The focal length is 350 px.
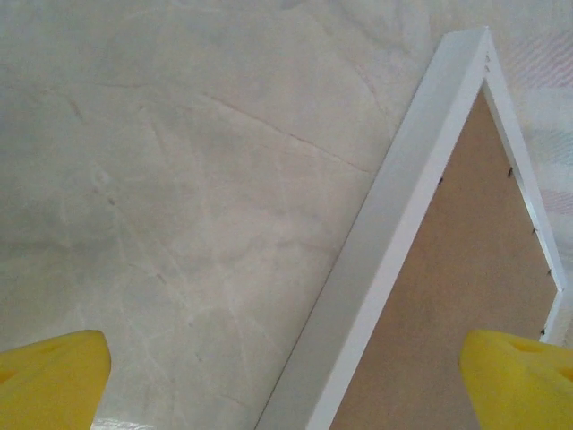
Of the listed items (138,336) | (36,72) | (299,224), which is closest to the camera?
(36,72)

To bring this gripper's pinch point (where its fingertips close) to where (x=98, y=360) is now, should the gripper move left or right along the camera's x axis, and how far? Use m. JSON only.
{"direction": "left", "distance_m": 0.047}

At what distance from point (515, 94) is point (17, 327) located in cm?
36.1

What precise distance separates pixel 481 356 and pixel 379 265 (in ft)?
0.277

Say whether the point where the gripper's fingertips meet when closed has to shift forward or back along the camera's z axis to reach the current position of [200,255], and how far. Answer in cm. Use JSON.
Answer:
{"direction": "forward", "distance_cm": 3.8}

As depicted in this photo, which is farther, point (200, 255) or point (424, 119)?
point (424, 119)

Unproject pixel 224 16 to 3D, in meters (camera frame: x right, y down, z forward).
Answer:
(-0.019, -0.068, 0.118)

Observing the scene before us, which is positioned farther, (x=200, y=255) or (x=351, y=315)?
(x=351, y=315)

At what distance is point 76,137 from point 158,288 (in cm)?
5.5

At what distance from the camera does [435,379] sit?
0.254m

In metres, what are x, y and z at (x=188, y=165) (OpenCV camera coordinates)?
(-0.032, -0.017, 0.121)

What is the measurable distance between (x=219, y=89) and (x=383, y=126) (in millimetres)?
99

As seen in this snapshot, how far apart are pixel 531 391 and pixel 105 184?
117mm

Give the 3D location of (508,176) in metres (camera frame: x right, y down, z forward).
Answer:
(0.173, -0.031, 0.265)

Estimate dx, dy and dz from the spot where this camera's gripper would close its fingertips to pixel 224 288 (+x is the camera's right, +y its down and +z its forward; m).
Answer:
(-0.024, -0.006, 0.048)

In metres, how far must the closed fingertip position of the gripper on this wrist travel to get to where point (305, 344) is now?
0.086

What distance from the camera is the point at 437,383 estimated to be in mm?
258

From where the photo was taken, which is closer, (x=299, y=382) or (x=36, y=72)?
(x=36, y=72)

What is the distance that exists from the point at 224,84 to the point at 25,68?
58 millimetres

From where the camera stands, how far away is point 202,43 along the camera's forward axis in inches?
4.53

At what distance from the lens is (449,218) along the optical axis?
0.214 m

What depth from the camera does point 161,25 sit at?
0.348 feet

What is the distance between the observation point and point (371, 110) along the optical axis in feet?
0.582

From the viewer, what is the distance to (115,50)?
0.100 m

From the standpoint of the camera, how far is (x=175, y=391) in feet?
0.445

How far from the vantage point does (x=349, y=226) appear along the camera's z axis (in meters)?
0.185

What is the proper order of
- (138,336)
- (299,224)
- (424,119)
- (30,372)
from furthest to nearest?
(424,119), (299,224), (138,336), (30,372)
